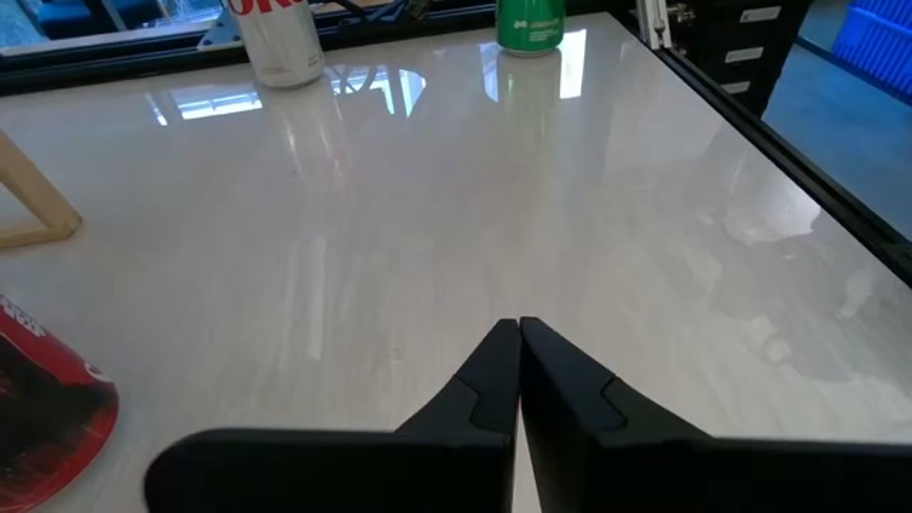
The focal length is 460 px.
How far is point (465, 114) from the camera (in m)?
0.372
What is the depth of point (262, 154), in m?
0.355
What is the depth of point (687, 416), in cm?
18.8
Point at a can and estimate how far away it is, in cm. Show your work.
Location: (277, 27)
Endpoints: (247, 48), (313, 26)
Apparent size = √((313 − 247)² + (48 − 26)²) = 70 px
Actual size ≈ 6.2 cm
Depth = focal length × actual size ÷ apparent size = 460 × 6.2 ÷ 70 = 40.7 cm
